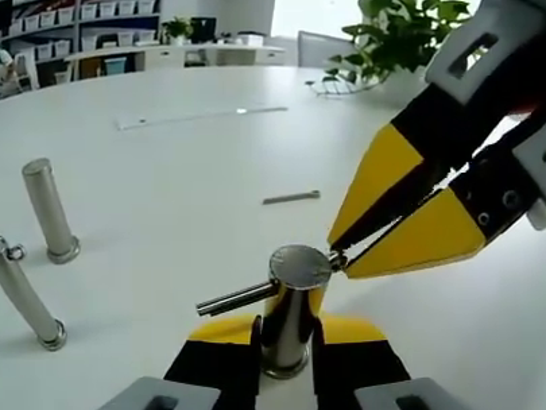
Please compare the loose cotter pin at [290, 197] and the upright metal pin at [290, 305] and say which is nearer to the camera. Answer in a sentence. From the camera's viewpoint, the closer of the loose cotter pin at [290, 197] and the upright metal pin at [290, 305] is the upright metal pin.
The spot at pixel [136, 409] closer than 0.8 inches to the lens? No.
What's the distance to the spot at pixel [266, 54] from the camera position? Answer in a sentence. The picture puts the spot at pixel [266, 54] at a depth of 120.7 inches.
What distance is the spot at pixel [287, 26] from the camera at? Answer in a sentence. In this image, the depth of the spot at pixel [287, 26] is roughly 143.0 inches.
Guess how far the spot at pixel [294, 238] is from the lens. Answer in a sentence. The camera's distance to the spot at pixel [294, 238] comes out to 7.8 inches.
Which of the spot at pixel [428, 364] and the spot at pixel [450, 296] is at the front, depth-wise? Answer in a sentence. Between the spot at pixel [428, 364] and the spot at pixel [450, 296], the one that comes first in depth is the spot at pixel [428, 364].
Give me the direct distance from the loose cotter pin at [290, 197] to the upright metal pin at [290, 305]. Answer in a sentence. From the loose cotter pin at [290, 197] to the upright metal pin at [290, 305] it is 6.2 inches.
